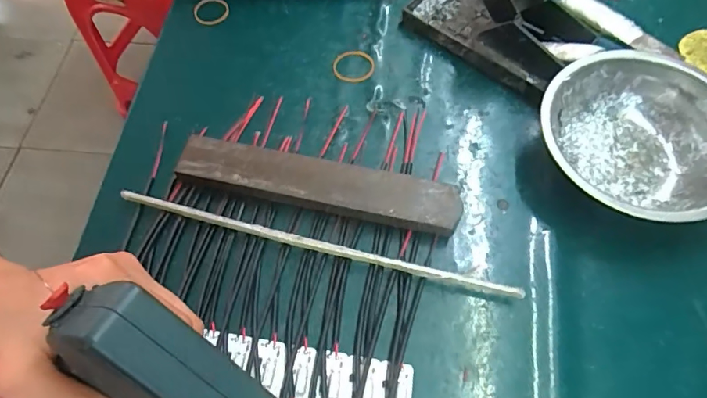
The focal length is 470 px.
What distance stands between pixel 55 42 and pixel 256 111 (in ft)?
3.899

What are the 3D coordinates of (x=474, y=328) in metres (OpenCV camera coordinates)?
(0.075, 0.081, 0.305)

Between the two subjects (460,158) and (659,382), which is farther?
(460,158)

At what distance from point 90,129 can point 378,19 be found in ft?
3.345

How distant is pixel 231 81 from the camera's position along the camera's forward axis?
0.397m

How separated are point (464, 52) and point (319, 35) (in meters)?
0.127

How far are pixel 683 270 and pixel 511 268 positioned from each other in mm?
105

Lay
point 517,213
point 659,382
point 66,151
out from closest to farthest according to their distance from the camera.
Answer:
point 659,382
point 517,213
point 66,151

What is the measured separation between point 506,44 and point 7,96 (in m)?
1.379

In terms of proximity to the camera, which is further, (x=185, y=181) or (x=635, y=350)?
(x=185, y=181)

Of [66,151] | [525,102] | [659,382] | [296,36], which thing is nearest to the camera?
[659,382]

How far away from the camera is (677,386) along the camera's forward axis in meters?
0.287

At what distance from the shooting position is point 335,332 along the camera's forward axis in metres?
0.300

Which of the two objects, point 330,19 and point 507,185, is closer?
point 507,185

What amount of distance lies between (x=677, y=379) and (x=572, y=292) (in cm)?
6.9

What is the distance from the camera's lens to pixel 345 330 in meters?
0.300

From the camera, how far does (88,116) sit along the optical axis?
117.1cm

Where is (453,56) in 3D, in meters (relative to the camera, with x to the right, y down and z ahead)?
(0.084, -0.121, 0.400)

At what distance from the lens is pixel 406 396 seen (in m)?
0.284

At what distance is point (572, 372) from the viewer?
0.957ft

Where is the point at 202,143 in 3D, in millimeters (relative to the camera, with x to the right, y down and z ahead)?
(-113, -42, 341)

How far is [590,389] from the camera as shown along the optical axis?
288 mm

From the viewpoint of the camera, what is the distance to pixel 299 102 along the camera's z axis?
1.250 feet
